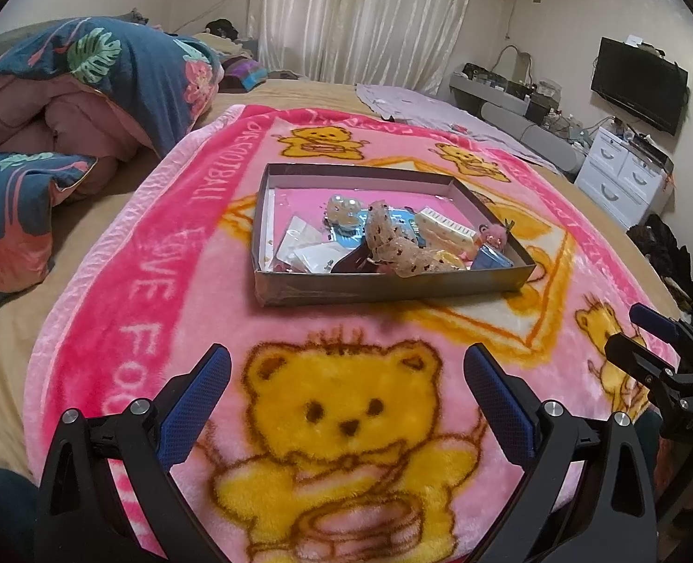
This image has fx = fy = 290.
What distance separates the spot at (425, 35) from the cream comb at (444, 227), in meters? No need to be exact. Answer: 2.88 meters
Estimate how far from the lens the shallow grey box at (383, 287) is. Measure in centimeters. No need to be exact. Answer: 24 centimeters
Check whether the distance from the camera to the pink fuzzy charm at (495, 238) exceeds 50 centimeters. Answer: no
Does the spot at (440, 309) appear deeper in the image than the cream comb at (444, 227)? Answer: no
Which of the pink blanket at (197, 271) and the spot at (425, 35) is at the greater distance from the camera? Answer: the spot at (425, 35)
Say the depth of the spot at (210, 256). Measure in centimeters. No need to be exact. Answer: 27 centimeters
